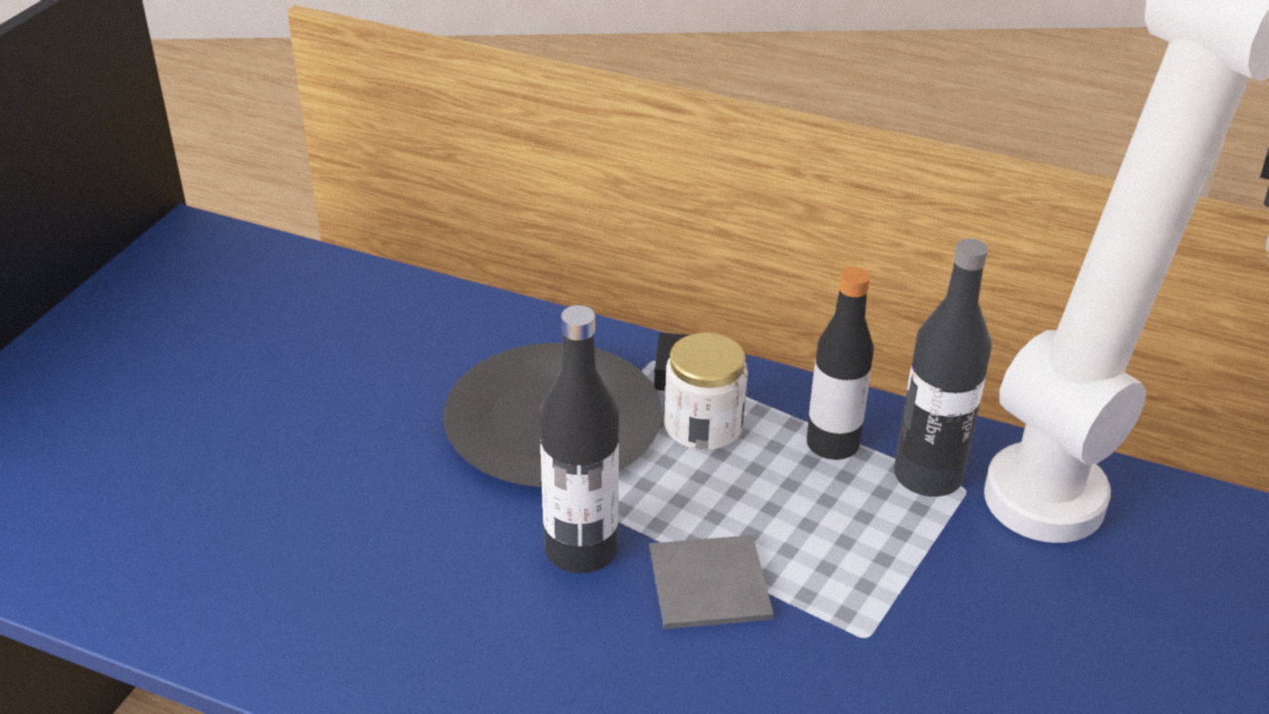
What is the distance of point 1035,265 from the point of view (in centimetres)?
191.1

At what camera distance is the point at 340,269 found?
6.176ft

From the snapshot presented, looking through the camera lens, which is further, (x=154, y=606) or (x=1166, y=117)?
(x=154, y=606)

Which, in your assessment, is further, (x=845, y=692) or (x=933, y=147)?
(x=933, y=147)

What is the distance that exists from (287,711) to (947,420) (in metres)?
0.71

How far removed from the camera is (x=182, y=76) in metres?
3.68

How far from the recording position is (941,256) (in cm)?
196.0

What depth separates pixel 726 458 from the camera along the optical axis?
161.2cm

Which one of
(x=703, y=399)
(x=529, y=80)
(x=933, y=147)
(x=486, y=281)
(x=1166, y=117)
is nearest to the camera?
(x=1166, y=117)

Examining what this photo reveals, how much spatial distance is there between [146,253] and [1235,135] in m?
2.68

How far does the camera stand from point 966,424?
1.51 meters

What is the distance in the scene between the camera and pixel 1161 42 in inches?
153.72

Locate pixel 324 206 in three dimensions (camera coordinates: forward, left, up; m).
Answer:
(2.363, 0.504, 0.244)

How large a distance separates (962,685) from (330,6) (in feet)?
9.66

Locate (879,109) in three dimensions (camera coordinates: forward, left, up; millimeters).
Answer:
(3600, -608, 613)

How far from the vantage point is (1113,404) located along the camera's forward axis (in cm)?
141.4

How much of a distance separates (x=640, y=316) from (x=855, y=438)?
691 mm

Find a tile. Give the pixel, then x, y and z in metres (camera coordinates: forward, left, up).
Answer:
(710,582), at (1.458, -0.076, -0.226)
